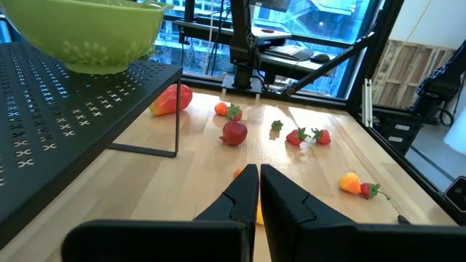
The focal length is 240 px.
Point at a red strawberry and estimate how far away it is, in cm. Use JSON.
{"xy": [296, 137], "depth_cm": 49.4}
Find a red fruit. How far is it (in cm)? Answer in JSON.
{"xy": [235, 130], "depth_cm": 44.9}
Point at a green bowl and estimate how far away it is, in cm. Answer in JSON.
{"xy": [96, 33], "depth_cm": 20.2}
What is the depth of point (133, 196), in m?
0.311
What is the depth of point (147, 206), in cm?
29.9
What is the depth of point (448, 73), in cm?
68.8
